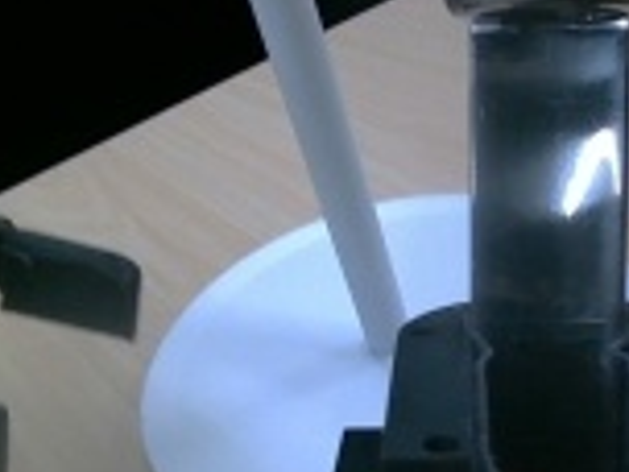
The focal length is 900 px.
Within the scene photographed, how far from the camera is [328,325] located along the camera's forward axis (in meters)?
0.385

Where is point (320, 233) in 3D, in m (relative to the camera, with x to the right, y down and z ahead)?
(0.004, -0.001, 0.446)

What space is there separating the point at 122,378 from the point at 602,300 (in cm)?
35.0

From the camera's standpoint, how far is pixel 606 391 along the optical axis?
9.0 cm

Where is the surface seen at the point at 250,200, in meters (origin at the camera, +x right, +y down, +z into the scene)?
(-0.034, -0.019, 0.519)

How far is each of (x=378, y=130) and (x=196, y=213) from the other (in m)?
0.118

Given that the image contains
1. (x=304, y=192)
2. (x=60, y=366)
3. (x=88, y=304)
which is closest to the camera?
(x=88, y=304)

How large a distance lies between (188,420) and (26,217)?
25.7cm

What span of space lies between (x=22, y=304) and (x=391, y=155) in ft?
0.938

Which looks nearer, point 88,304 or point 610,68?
point 610,68

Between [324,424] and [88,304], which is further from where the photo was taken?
[324,424]

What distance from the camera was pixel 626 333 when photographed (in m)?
0.095

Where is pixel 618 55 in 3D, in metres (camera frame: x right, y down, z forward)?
(0.031, -0.019, 0.091)

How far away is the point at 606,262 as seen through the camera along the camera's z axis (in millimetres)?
92

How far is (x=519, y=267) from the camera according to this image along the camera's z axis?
9.3 centimetres

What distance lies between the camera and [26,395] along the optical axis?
0.426 meters

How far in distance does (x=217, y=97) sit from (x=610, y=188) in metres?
0.569

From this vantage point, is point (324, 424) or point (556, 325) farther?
point (324, 424)

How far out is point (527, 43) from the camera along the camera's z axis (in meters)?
0.091

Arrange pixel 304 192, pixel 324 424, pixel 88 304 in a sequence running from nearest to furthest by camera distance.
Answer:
pixel 88 304, pixel 324 424, pixel 304 192

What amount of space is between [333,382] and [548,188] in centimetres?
26.9

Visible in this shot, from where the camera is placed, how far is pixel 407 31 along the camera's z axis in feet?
2.166

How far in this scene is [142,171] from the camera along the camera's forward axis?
58.5 centimetres
